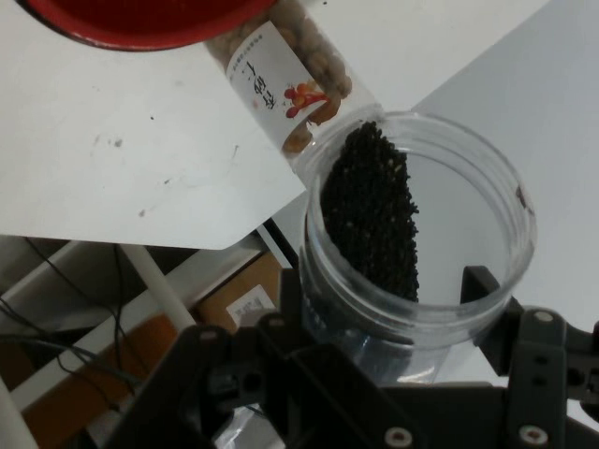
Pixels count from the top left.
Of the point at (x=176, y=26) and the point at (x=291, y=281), the point at (x=176, y=26) is lower.
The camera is 203 mm above the work surface.
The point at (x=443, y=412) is 223 mm above the work surface.
